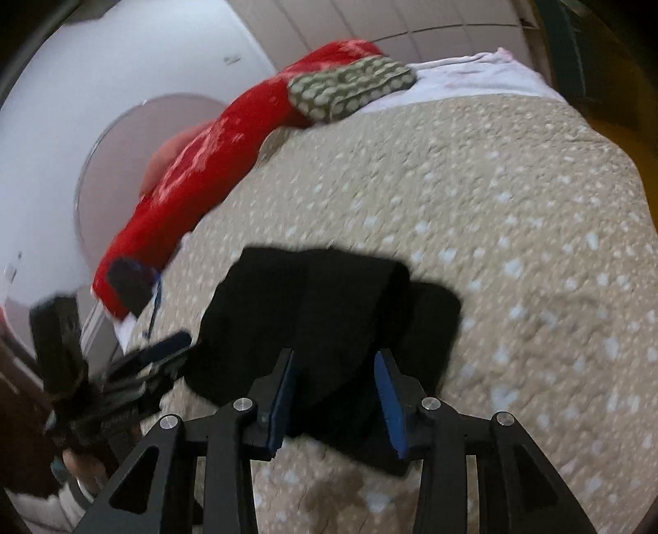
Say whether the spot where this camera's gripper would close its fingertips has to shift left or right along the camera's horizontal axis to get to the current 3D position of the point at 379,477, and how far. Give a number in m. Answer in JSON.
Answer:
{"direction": "right", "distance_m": 0.029}

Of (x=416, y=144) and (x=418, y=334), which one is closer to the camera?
(x=418, y=334)

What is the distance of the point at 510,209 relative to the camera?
0.608ft

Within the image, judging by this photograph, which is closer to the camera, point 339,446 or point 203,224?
point 339,446

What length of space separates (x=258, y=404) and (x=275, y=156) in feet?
2.200

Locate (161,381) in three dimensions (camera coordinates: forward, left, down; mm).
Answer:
(138, 115, 62)

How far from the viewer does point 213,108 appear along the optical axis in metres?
1.313

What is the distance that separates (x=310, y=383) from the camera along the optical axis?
134mm

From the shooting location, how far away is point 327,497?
0.411 ft

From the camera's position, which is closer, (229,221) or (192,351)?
(192,351)

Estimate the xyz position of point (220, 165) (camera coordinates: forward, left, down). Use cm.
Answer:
(55.2, 28.3, -32.4)

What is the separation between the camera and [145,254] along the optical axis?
0.475 meters

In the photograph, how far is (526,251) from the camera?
156mm

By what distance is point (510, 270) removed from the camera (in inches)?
6.13

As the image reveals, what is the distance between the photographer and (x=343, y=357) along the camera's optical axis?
0.444 ft

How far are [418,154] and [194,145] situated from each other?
72.0 centimetres

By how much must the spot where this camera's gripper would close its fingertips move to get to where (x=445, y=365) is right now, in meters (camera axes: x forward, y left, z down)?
(0.018, -0.073, 0.011)

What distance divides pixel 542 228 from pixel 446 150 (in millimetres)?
188

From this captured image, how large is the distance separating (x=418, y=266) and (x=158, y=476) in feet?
0.696

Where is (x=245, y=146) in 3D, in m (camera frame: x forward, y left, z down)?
(0.573, 0.226, -0.387)

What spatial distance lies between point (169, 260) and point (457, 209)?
621 millimetres

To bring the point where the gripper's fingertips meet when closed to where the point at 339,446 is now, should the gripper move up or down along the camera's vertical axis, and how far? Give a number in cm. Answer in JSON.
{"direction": "down", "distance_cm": 5.3}

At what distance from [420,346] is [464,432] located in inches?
3.22

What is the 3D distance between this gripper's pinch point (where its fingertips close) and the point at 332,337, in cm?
1.8

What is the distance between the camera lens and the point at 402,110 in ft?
1.454

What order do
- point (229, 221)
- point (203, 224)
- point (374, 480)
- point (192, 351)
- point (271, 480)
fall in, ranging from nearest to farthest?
point (374, 480) < point (271, 480) < point (192, 351) < point (229, 221) < point (203, 224)

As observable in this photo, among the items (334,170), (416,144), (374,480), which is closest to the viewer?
(374,480)
